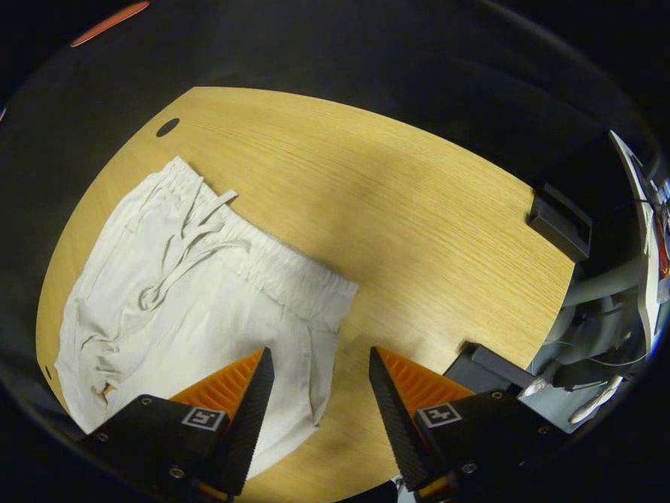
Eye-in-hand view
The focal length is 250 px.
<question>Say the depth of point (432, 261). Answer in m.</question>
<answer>0.17 m</answer>
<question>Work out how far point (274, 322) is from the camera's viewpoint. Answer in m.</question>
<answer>0.15 m</answer>
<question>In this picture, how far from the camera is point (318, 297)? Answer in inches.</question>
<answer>6 in</answer>
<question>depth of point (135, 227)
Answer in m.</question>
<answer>0.21 m</answer>
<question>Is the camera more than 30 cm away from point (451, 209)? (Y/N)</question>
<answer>N</answer>
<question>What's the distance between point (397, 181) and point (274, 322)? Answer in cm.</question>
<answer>16 cm</answer>
